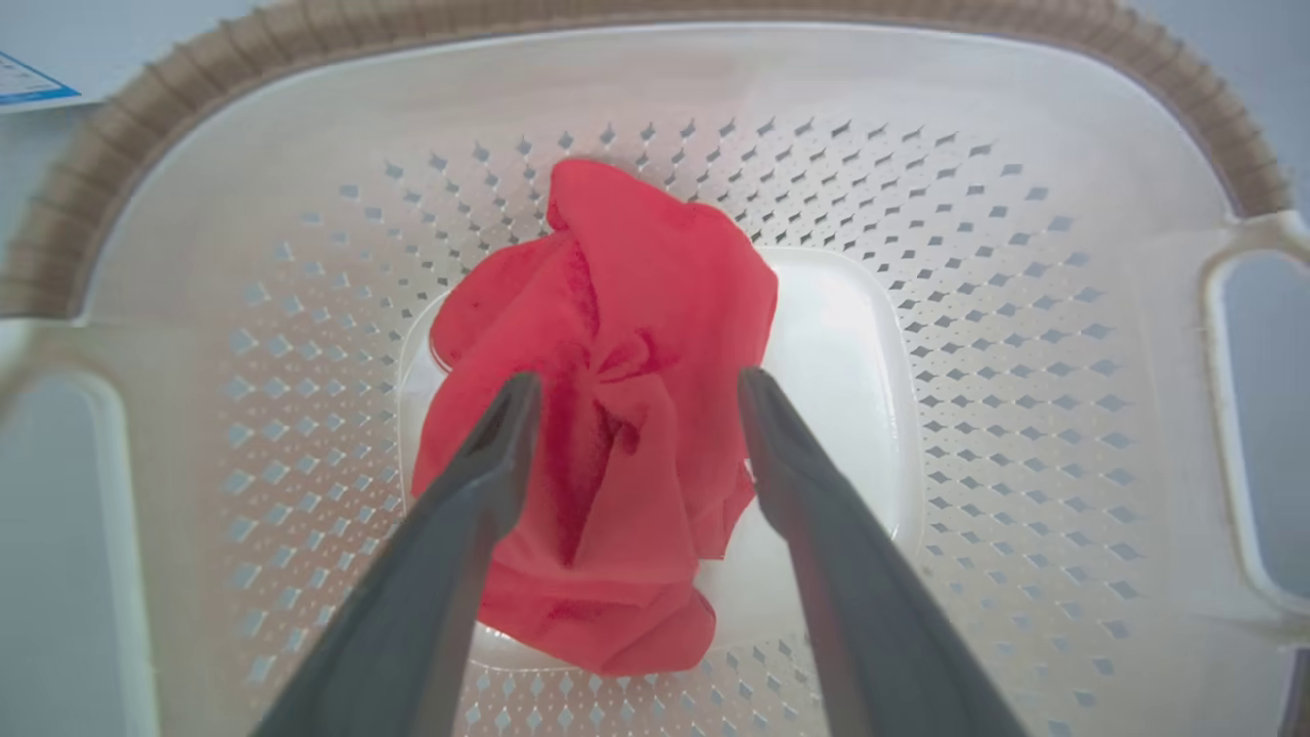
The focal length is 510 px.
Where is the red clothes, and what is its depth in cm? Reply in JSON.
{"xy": [604, 409], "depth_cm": 14.8}
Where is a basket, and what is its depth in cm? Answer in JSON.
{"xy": [1024, 308], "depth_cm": 20.8}
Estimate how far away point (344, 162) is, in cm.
14.2
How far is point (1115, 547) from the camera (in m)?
0.178
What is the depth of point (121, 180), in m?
0.098
